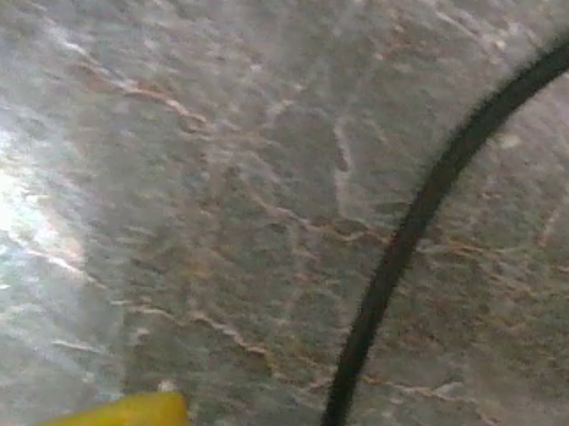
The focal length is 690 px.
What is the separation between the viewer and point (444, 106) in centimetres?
8.6

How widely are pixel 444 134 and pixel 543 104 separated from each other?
13 millimetres

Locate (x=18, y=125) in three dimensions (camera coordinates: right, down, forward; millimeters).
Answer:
(-33, -11, 92)

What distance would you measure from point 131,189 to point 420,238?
3.8 cm

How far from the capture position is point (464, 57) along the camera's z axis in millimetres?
83

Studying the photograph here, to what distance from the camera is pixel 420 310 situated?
0.311 feet

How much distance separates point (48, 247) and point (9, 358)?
0.71 inches

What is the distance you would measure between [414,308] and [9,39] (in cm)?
6.2

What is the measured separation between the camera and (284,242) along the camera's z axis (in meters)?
0.094

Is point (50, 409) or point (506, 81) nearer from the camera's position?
point (506, 81)

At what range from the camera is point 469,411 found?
3.91 inches

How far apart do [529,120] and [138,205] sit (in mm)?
52

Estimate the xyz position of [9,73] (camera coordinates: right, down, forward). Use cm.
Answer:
(-3.4, -1.8, 9.0)

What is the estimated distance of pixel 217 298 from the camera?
9.7cm

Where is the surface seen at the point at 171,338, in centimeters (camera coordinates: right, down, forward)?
(-1.5, 1.7, 10.0)

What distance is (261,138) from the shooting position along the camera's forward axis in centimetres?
8.9

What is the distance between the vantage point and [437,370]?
98mm

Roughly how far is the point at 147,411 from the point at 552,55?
0.066m

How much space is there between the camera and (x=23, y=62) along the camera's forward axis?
0.293 ft
